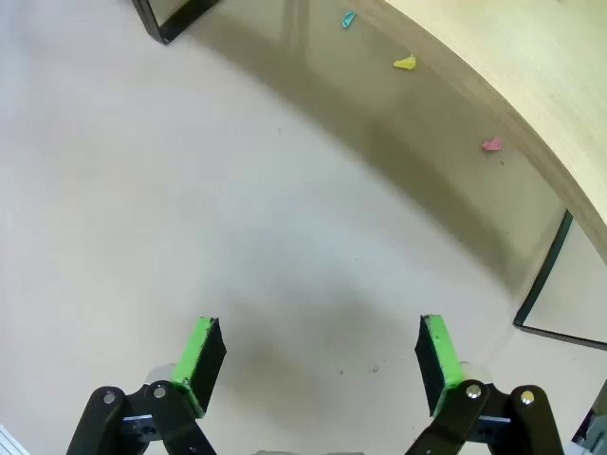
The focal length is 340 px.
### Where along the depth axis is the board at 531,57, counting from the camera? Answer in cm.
Approximately 9.8 cm.

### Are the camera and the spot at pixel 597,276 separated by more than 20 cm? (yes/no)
Yes.

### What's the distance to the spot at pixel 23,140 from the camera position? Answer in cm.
Approximately 23.1 cm.

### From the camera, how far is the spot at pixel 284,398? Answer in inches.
Approximately 9.4 in.

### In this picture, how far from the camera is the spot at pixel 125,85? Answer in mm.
Approximately 244 mm.

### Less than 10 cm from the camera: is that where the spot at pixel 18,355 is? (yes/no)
No.

